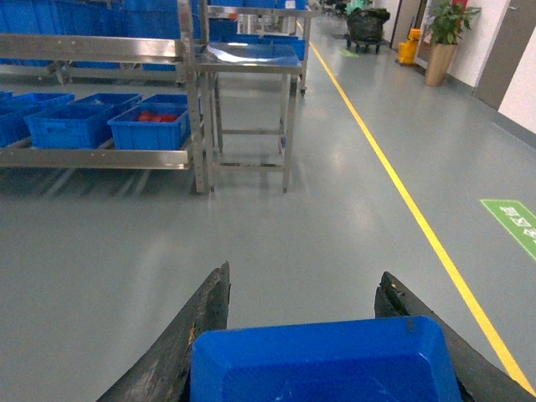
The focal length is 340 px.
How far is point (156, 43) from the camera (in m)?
1.493
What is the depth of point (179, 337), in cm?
7.0
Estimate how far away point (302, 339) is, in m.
0.061
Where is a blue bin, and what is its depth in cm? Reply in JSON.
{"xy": [388, 359], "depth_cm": 5.7}
